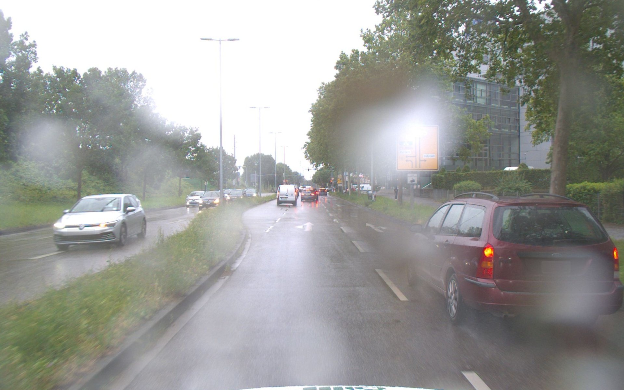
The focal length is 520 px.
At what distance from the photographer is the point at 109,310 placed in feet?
16.5

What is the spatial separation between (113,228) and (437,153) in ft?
72.1

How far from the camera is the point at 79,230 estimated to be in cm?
1420

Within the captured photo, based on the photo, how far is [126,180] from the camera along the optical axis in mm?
64501

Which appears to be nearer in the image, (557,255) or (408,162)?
(557,255)

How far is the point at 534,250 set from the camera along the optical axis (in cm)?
497

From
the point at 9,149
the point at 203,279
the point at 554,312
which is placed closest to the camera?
the point at 554,312

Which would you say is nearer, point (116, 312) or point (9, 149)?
point (116, 312)

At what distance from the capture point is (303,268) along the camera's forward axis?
34.2 ft

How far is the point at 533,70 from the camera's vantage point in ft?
55.6

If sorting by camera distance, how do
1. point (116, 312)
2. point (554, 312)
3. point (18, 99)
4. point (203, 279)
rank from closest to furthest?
point (554, 312) < point (116, 312) < point (203, 279) < point (18, 99)

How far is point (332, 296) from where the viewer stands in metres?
7.80

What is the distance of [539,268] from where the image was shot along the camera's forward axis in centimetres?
494

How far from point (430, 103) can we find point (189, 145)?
36826 millimetres

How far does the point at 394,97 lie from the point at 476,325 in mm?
30209

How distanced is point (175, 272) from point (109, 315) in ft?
6.95

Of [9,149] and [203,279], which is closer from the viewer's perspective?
[203,279]

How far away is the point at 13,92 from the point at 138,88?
42116 millimetres

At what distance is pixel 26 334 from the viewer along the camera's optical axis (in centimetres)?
397

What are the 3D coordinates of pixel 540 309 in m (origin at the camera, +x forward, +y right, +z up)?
(4.88, 2.08, -1.04)

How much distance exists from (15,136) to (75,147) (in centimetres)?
1074

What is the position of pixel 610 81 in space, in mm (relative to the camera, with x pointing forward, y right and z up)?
(19293, 10774, 3879)

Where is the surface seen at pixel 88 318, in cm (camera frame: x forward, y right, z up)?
(485, -211, -112)
